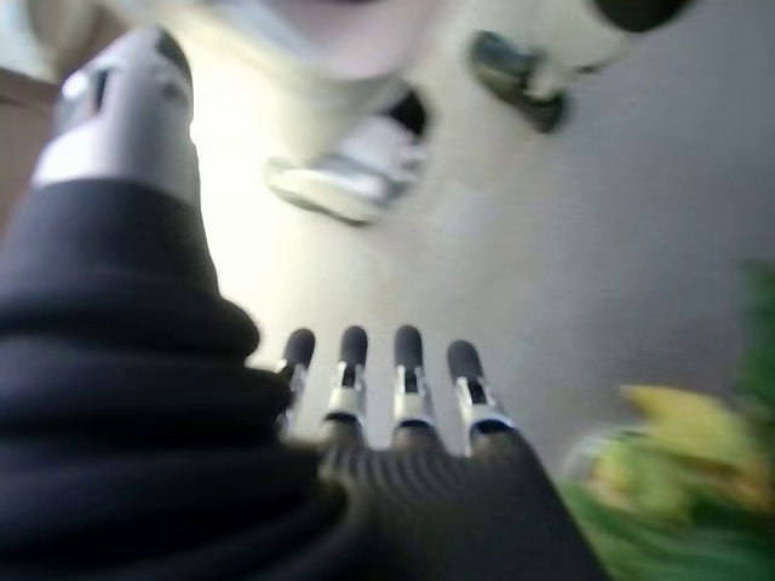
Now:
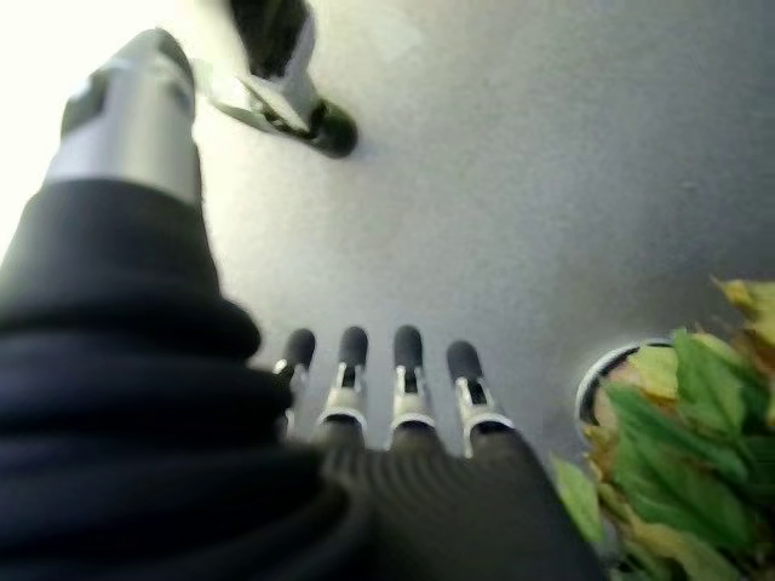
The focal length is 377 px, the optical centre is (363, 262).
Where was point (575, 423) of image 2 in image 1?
hidden
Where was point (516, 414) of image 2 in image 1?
hidden
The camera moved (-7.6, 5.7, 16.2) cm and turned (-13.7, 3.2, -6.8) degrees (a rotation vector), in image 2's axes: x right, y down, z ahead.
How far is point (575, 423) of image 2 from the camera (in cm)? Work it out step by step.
Same point in image 1: hidden, so can't triangulate
Estimated depth ≈ 59.4 cm
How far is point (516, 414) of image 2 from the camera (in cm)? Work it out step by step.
Same point in image 1: hidden, so can't triangulate
Estimated depth ≈ 56.8 cm
